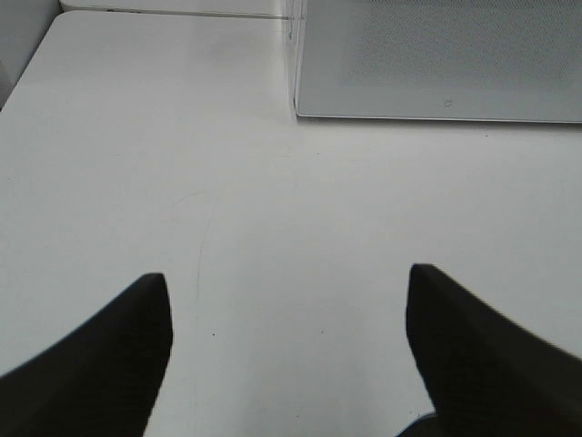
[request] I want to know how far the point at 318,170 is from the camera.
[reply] Estimated at 46.4 centimeters.
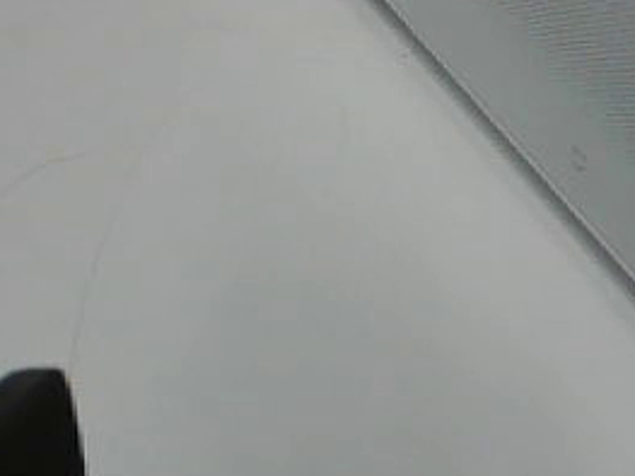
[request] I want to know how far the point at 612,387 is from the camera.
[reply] Estimated at 40.6 centimeters.
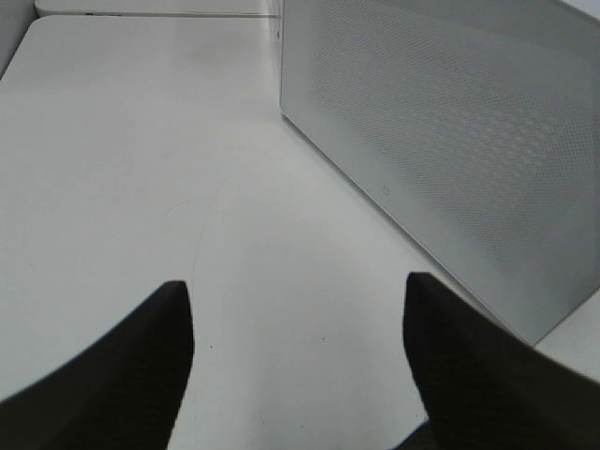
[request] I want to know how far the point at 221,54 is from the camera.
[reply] Estimated at 59.9 centimeters.
